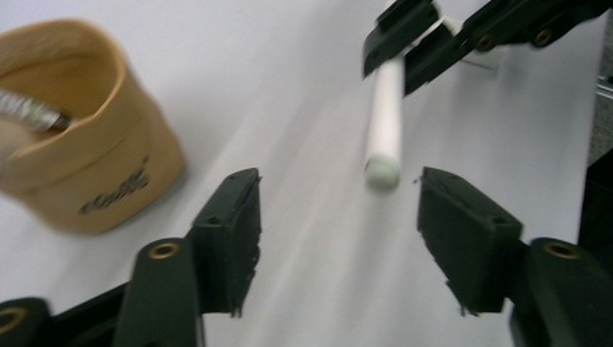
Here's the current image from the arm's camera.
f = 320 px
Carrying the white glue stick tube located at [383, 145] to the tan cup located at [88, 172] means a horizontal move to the left in the frame.
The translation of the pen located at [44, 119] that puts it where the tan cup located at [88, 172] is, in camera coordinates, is 0.9 in right, 0.9 in down and 0.1 in back.
